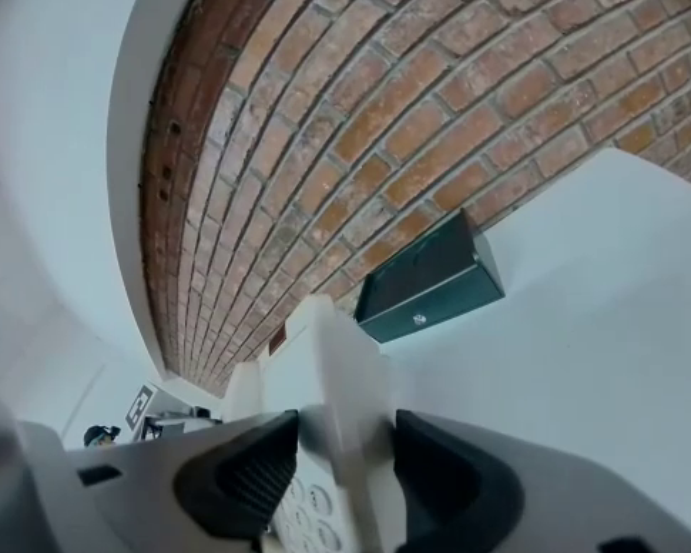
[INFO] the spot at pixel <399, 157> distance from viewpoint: 0.341 m
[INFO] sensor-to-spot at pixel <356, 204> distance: 0.409 m
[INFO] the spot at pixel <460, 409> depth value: 0.201 m
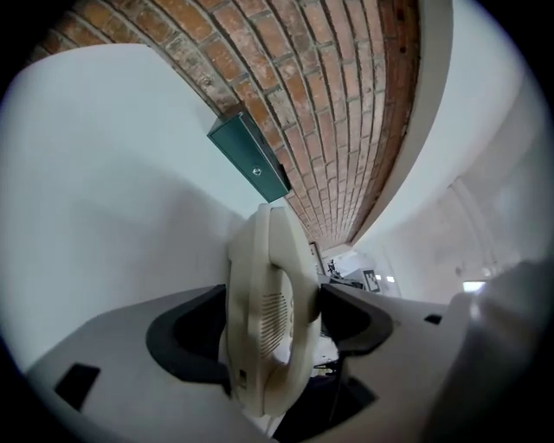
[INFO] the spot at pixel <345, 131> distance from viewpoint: 0.400 m
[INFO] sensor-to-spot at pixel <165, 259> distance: 0.084 m
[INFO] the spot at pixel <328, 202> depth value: 0.861 m
